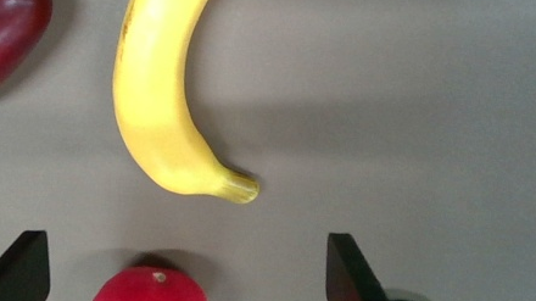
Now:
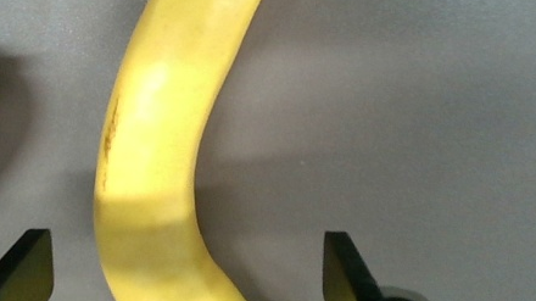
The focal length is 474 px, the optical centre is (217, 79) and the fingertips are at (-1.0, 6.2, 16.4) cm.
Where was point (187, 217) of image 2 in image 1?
[177, 87]
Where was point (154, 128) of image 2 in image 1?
[157, 21]
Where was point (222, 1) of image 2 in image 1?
out of view
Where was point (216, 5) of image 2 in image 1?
out of view
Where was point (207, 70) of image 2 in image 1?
out of view
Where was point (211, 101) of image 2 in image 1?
[199, 7]
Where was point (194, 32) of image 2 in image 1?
out of view
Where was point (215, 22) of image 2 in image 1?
out of view
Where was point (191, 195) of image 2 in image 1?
[182, 72]
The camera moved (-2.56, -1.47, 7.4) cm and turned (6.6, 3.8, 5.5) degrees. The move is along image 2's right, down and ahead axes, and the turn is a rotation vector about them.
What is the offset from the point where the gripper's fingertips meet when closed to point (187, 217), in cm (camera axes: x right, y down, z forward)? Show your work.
Match in image 1: (177, 87)
Lens distortion: small
Without the rotation = (177, 87) rotated by (-6.6, -3.8, -5.5) degrees = (148, 148)
Parallax in y = 148 - 217 = -69 px
Pixels from centre = 148 - 79 = 69 px
Depth = (focal length · move down - pixels from centre · move ahead) / parallax = (474 · (-1.47) - 69 · 7.4) / (-69) = (-696.78 - 510.6) / (-69) = -1207.38 / (-69) = 17.5 cm
Right of the camera = (x - centre x) · depth / focal length = (187 - 217) · 17.5 / 474 = -1.1 cm
Down from the camera = (y - centre y) · depth / focal length = (217 - 79) · 17.5 / 474 = 5.1 cm
Offset = (right, down, depth) - fingertips = (-1.1, 5.1, 17.5) - (-1.0, 6.2, 16.4) = (-0.1, -1.1, 1.1) cm
Between the fingers? maybe
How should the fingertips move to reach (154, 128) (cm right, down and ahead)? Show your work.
Match in image 1: (157, 21)
Lens distortion: small
Without the rotation = (157, 21) rotated by (-6.6, -3.8, -5.5) degrees = (123, 83)
Parallax in y = 83 - 128 = -45 px
Pixels from centre = 83 - 79 = 4 px
Depth = (focal length · move down - pixels from centre · move ahead) / parallax = (474 · (-1.47) - 4 · 7.4) / (-45) = (-696.78 - 29.6) / (-45) = -726.38 / (-45) = 16.1 cm
Right of the camera = (x - centre x) · depth / focal length = (154 - 217) · 16.1 / 474 = -2.1 cm
Down from the camera = (y - centre y) · depth / focal length = (128 - 79) · 16.1 / 474 = 1.7 cm
Offset = (right, down, depth) - fingertips = (-2.1, 1.7, 16.1) - (-1.0, 6.2, 16.4) = (-1.1, -4.5, -0.3) cm
Between the fingers? no
